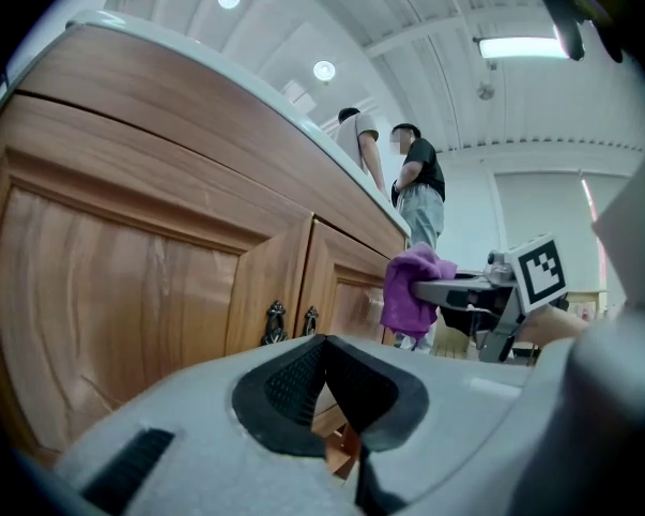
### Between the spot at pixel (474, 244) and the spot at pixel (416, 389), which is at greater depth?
The spot at pixel (474, 244).

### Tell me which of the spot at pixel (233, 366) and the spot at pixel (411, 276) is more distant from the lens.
The spot at pixel (411, 276).

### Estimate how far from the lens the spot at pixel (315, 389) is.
Approximately 9 cm.

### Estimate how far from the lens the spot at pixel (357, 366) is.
Approximately 7 cm.

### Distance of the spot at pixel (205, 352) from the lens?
Approximately 8 cm.

